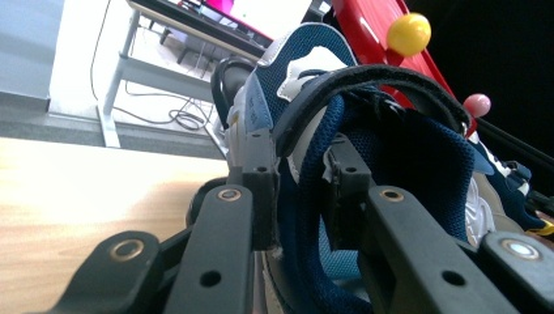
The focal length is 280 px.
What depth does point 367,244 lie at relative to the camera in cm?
7.8

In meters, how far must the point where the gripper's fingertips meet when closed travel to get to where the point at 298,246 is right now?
0.034

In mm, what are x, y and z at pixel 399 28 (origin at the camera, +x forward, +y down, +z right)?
(210, -96, 91)

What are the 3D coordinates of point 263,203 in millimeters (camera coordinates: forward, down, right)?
(86, 14, -4)

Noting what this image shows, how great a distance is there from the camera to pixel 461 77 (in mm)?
1296

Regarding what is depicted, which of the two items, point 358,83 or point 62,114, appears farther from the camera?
point 62,114

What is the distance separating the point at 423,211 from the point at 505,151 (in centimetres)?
140.4

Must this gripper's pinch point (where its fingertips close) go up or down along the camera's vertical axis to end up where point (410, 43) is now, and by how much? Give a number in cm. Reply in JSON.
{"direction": "up", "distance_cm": 8.6}

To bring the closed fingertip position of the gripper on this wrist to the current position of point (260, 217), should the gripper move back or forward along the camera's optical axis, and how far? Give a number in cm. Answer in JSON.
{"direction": "back", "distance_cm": 2.5}

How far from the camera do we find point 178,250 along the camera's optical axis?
0.071 meters

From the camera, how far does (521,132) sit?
1.119 m

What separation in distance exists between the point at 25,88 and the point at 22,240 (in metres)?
1.491

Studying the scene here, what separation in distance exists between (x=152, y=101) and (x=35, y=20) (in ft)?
3.186

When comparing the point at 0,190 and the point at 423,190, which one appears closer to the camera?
the point at 423,190

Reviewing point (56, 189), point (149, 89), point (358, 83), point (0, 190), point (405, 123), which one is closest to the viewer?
point (358, 83)

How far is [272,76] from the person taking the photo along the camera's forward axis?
0.168m

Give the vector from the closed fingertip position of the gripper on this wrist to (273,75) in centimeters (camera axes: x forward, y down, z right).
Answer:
(5.7, -5.0, -1.2)

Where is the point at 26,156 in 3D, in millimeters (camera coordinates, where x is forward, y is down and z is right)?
(375, -1, -333)

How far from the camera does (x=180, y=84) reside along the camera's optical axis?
6.040 feet

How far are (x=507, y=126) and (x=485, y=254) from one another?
1.425m

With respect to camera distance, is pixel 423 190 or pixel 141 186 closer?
pixel 423 190

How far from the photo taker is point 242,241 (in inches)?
2.38

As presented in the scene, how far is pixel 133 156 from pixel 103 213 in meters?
0.146

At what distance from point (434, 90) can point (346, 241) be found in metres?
0.069

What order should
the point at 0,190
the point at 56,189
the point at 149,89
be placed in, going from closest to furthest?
the point at 0,190, the point at 56,189, the point at 149,89

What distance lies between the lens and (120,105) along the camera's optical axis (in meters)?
1.897

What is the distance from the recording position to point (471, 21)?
4.208ft
